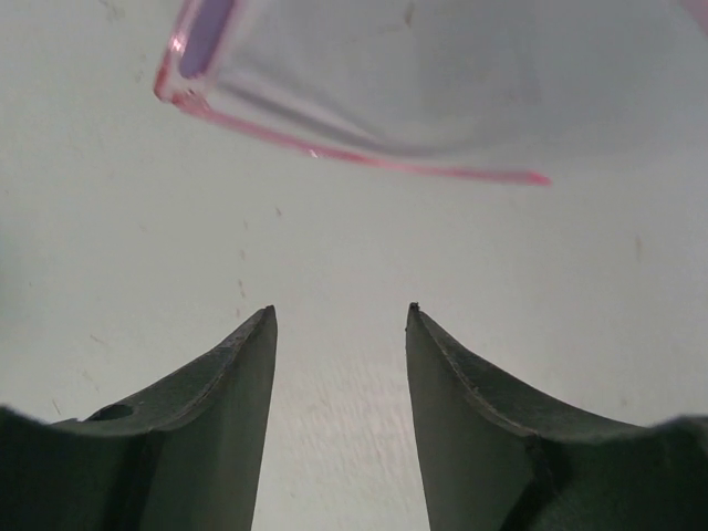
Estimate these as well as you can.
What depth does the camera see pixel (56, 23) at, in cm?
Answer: 22.4 cm
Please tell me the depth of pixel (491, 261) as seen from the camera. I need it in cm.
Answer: 20.1 cm
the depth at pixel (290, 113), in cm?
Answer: 20.6 cm
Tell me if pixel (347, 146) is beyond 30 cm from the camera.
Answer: Nope
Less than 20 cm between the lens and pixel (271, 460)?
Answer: Nope
